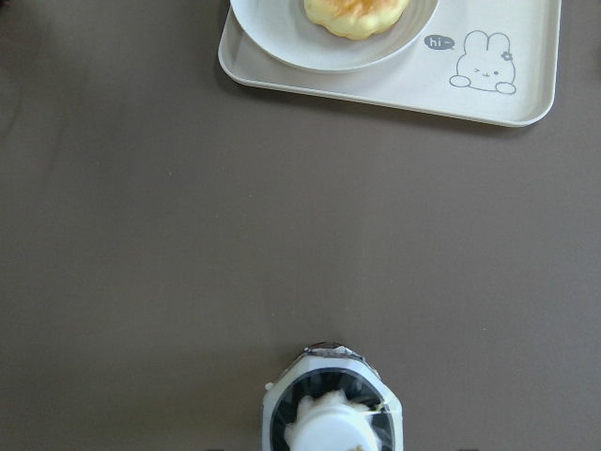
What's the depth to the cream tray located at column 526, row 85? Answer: 39.4 cm
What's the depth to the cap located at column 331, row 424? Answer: 16.5 cm
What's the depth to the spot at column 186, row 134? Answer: 40.3 cm
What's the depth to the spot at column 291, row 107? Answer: 40.3 cm
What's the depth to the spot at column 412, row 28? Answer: 40.1 cm
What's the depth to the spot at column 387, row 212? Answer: 37.5 cm
